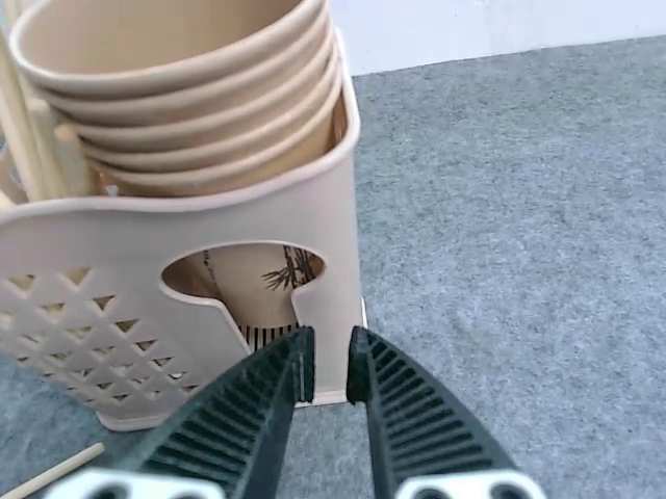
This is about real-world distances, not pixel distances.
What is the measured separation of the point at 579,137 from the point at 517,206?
9.9 cm

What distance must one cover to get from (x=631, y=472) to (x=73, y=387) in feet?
0.788

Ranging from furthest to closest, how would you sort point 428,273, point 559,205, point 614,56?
point 614,56 → point 559,205 → point 428,273

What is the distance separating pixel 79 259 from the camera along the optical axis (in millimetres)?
130

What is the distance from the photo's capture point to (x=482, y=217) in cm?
31.8

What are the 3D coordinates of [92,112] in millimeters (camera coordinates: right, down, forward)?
(-52, -28, 97)

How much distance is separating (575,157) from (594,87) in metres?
0.108

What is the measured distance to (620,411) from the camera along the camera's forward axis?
22.2 centimetres

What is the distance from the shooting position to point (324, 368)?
213 mm

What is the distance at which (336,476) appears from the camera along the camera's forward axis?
213 millimetres

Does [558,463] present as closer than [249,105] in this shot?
No

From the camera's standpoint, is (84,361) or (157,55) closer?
(157,55)

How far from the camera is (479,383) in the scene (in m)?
0.238

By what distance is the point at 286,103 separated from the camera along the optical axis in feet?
0.347

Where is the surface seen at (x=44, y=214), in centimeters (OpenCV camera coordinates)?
(-7.3, -0.9, 11.5)

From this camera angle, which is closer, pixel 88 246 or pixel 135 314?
pixel 88 246

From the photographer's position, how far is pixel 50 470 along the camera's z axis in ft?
0.731

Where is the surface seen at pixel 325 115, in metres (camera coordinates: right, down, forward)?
(-0.005, -0.033, 0.115)

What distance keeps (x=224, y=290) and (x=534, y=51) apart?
0.438 meters

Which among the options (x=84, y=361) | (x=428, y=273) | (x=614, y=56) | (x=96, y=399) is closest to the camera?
(x=84, y=361)

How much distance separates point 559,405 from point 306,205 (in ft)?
0.580

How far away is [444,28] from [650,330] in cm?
32.5

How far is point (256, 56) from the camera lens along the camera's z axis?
95 mm
